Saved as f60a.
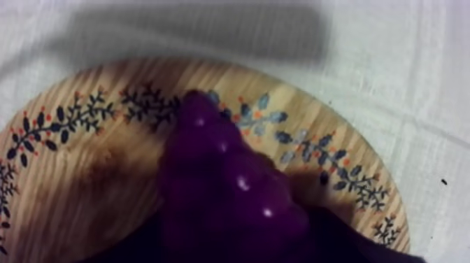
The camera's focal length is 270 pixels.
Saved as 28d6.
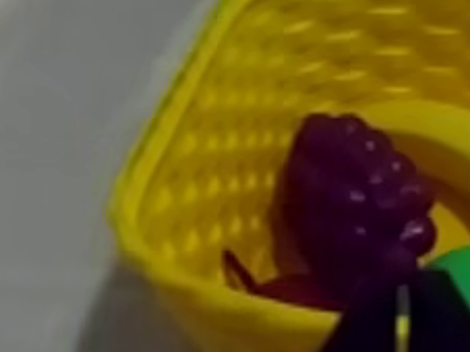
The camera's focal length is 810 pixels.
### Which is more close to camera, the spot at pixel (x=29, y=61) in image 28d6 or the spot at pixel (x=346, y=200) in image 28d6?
The spot at pixel (x=346, y=200) in image 28d6 is nearer.

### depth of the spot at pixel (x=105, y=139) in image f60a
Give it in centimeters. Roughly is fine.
13 cm or so.

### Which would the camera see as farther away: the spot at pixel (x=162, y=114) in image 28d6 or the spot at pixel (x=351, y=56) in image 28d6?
The spot at pixel (x=351, y=56) in image 28d6 is further.

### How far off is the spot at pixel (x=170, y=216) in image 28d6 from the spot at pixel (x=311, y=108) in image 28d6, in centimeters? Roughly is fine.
My estimate is 13 cm.

